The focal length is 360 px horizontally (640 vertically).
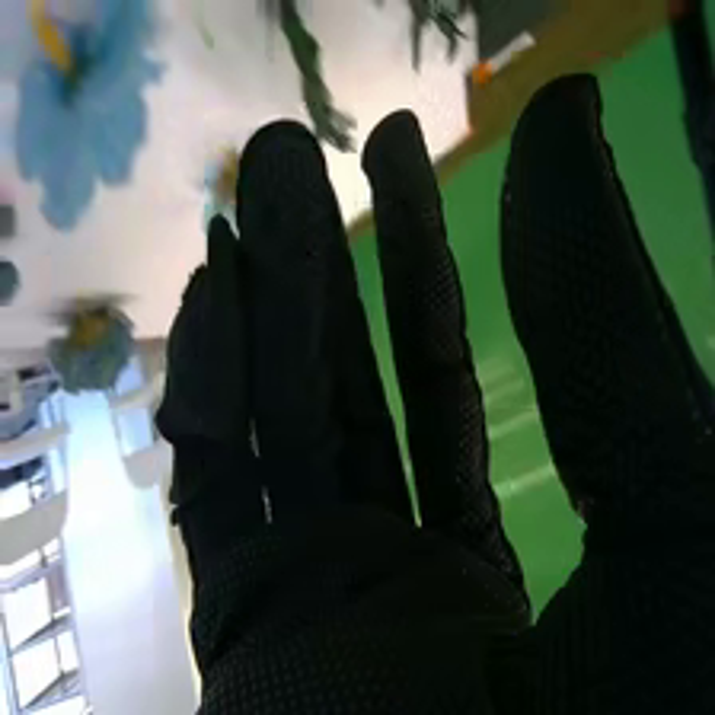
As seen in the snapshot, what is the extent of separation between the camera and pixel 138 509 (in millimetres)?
2640

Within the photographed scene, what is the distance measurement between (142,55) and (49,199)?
0.037 m

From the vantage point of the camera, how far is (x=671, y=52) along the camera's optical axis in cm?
31.6

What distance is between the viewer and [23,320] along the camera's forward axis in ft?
0.714

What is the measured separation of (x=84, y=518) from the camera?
271.4 centimetres

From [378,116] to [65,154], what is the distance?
15.1cm

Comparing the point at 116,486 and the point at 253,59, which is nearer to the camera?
the point at 253,59

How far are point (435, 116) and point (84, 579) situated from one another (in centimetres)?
344.7

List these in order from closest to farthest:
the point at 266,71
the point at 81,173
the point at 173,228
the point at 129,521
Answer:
the point at 81,173
the point at 266,71
the point at 173,228
the point at 129,521

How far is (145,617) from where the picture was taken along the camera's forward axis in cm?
263.6

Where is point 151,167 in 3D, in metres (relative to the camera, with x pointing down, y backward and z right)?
(-0.048, -0.164, -0.096)

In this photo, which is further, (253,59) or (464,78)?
(464,78)

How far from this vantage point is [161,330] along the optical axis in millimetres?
324

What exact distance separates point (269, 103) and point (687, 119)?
1.200ft

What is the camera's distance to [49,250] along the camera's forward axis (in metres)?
0.178

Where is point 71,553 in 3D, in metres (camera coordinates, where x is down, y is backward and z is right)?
(0.858, -2.738, -2.215)

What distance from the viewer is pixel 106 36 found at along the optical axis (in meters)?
0.105

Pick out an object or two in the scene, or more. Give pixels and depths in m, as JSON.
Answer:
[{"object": "blue flower", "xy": [84, 113], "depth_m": 0.102}, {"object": "small bluish-brown flower", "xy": [97, 343], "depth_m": 0.230}]
